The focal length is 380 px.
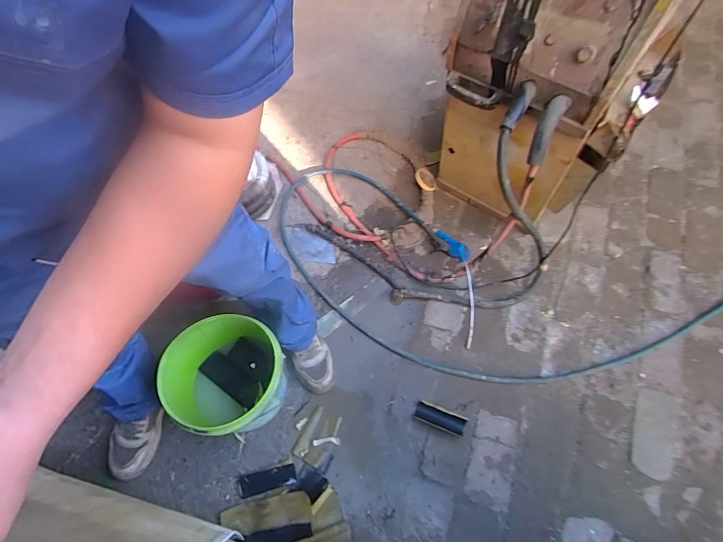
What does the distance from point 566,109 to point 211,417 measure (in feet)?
3.542

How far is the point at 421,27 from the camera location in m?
1.837

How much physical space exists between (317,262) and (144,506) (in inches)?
31.38

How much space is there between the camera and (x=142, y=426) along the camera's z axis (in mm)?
924

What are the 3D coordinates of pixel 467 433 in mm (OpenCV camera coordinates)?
(277, 422, 992)

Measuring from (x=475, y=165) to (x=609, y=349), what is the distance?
2.216ft

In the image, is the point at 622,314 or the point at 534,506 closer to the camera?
the point at 534,506

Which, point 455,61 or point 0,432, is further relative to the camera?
point 455,61

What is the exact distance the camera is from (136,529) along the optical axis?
540mm

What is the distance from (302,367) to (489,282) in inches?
24.91

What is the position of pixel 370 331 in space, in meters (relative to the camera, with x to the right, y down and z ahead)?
(0.027, 0.181, 1.150)

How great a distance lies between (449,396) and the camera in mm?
1044

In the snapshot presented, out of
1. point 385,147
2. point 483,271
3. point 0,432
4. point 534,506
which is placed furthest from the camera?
point 385,147

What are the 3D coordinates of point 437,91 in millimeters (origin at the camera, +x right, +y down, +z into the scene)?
(319, -749, 1592)

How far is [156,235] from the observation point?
287mm

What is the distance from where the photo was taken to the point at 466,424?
1.002 m

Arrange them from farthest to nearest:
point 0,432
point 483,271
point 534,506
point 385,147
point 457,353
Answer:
1. point 385,147
2. point 483,271
3. point 457,353
4. point 534,506
5. point 0,432

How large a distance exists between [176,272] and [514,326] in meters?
1.051

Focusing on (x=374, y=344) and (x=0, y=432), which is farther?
(x=374, y=344)

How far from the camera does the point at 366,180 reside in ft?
4.698

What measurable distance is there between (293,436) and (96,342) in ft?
2.746

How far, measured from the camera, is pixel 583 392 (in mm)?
1045

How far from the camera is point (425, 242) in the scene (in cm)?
129.1
